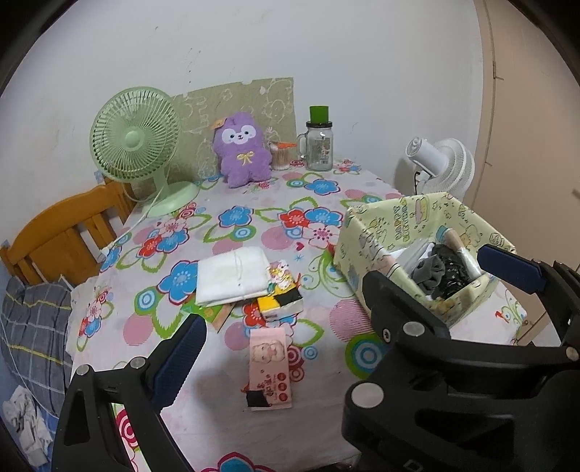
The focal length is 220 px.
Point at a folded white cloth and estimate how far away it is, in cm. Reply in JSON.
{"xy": [231, 275], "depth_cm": 25.4}
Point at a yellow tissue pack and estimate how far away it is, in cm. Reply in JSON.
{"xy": [281, 301], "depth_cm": 25.1}
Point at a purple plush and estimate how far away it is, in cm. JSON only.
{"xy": [241, 150], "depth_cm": 52.3}
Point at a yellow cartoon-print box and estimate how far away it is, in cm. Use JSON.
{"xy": [384, 224], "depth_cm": 27.3}
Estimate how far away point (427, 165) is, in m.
0.667
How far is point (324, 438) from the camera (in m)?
0.153
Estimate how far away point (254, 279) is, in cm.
25.1
